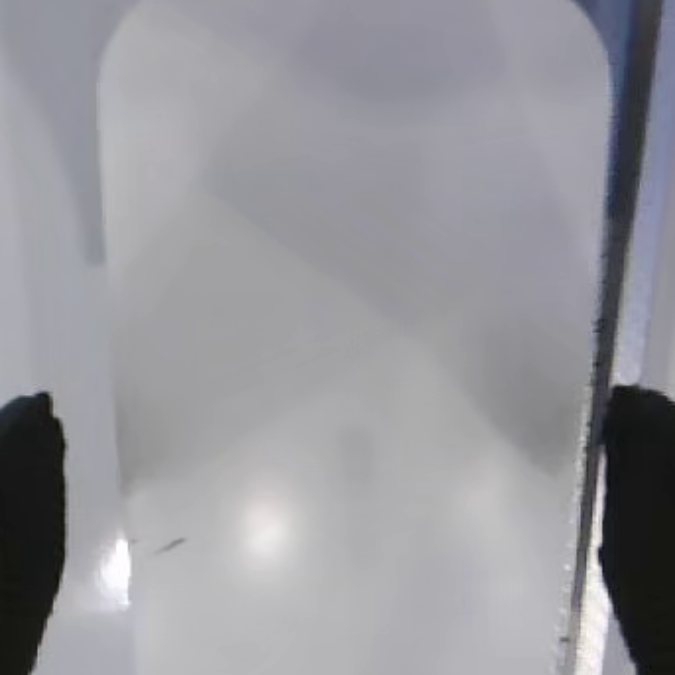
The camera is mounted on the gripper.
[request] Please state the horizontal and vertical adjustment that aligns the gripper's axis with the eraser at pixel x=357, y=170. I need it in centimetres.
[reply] right: 0.3, up: 3.5
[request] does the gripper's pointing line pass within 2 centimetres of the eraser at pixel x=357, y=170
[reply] No.
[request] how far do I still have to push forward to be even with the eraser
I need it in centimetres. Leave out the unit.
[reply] 0.7
